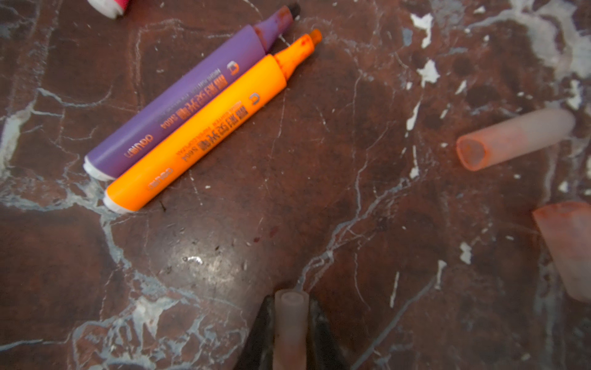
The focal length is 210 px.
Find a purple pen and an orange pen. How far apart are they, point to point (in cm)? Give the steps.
Purple pen: pixel (109, 159), depth ≈ 9.6 cm
Orange pen: pixel (189, 143), depth ≈ 9.4 cm
Difference across the image ≈ 3.8 cm
Depth difference = 9.6 - 9.4 = 0.2 cm
Straight-line distance = √(difference across the image² + depth difference²) = √(3.8² + 0.2²) = 3.8 cm
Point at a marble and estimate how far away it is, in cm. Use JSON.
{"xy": [335, 202], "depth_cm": 10.0}
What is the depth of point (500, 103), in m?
0.10
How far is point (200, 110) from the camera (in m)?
0.10
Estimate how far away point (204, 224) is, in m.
0.10
